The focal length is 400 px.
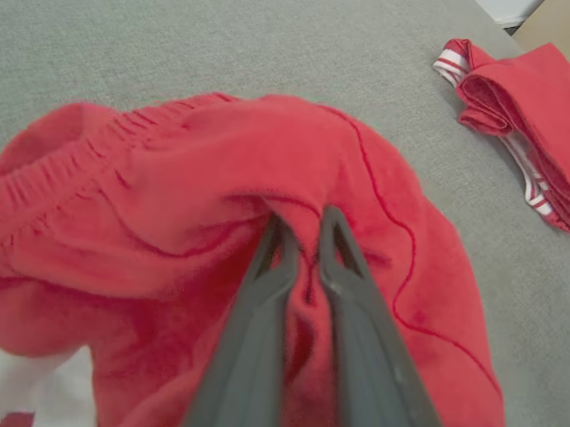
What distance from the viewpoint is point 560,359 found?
26.3 cm

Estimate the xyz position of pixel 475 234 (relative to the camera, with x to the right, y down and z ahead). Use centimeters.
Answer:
(13.7, 1.5, 28.0)

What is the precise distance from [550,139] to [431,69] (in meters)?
0.14

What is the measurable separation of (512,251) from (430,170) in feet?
0.28

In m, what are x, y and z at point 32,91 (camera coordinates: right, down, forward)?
(-0.134, -0.065, 0.208)

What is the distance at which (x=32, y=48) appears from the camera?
0.734ft

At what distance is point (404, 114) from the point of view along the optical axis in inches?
12.55

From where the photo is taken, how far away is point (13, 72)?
210 mm

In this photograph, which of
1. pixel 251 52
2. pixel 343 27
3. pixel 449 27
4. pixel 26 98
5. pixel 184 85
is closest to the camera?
pixel 26 98

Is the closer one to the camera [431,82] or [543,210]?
[543,210]

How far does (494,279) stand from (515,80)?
16.3 centimetres

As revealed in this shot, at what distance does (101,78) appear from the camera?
228mm

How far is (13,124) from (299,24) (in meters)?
0.24

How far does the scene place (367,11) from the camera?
40.1 centimetres

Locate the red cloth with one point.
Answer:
(159,205)

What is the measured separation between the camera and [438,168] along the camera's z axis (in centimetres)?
30.0

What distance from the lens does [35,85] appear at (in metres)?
0.21

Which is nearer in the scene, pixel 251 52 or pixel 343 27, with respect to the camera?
pixel 251 52
